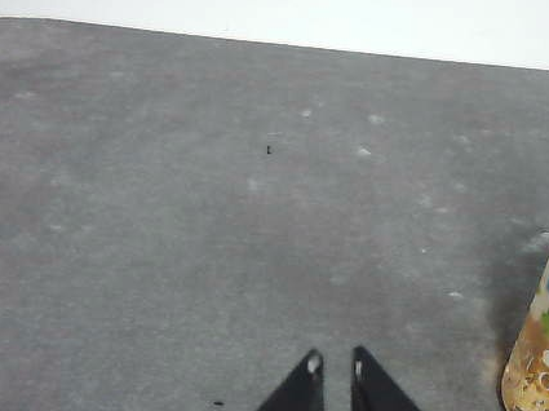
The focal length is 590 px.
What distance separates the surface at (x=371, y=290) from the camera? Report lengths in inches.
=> 12.8 inches
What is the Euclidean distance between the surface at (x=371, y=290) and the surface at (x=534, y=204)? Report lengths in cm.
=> 17.1 centimeters
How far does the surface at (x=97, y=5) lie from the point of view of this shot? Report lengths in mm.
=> 693 millimeters
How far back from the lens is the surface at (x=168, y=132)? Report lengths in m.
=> 0.480 meters
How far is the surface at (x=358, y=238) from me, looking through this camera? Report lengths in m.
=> 0.369 meters
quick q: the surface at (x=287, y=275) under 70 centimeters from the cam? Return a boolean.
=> true
